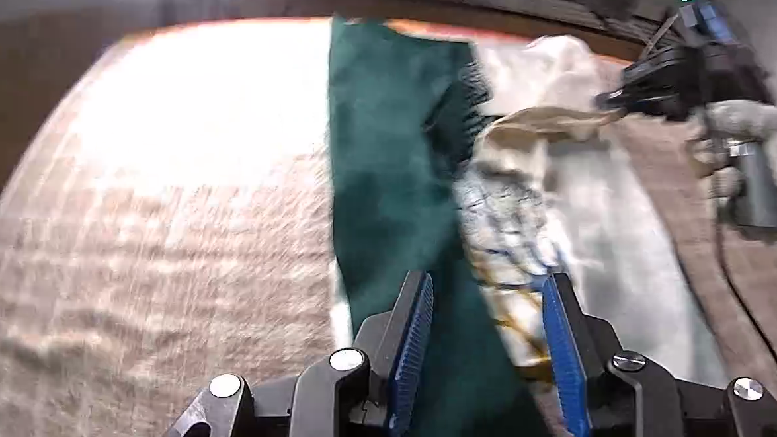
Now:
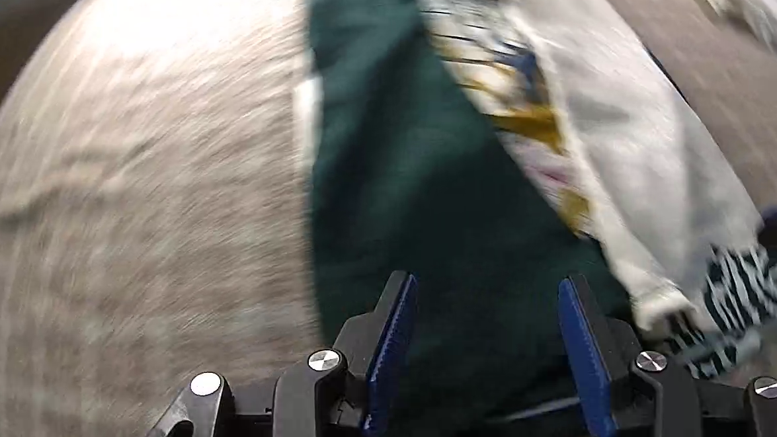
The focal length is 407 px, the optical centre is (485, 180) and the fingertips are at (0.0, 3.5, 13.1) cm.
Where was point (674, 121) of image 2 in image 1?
[684, 336]
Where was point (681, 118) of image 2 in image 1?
[691, 331]
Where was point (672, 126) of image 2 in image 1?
[681, 342]
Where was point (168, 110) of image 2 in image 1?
[193, 295]
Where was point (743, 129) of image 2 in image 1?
[751, 328]
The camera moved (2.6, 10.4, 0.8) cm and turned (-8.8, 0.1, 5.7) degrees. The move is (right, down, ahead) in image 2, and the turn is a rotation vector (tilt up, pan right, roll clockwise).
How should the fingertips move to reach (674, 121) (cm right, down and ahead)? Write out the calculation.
In image 1: (684, 336)
Lens distortion: too large to triangulate
Estimated depth ≈ 24.5 cm
Right of the camera ≈ 12.5 cm
Down from the camera ≈ -3.8 cm
Offset = (right, down, depth) - fingertips = (12.5, -3.8, 24.5) - (0.0, 3.5, 13.1) = (12.5, -7.3, 11.4) cm
Would the fingertips close on that exact spot? no
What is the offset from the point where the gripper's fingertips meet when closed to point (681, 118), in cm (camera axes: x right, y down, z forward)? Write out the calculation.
In image 1: (691, 331)
Lens distortion: too large to triangulate
Estimated depth ≈ 24.9 cm
Right of the camera ≈ 13.2 cm
Down from the camera ≈ -4.2 cm
Offset = (right, down, depth) - fingertips = (13.2, -4.2, 24.9) - (0.0, 3.5, 13.1) = (13.2, -7.7, 11.8) cm
Would the fingertips close on that exact spot? no
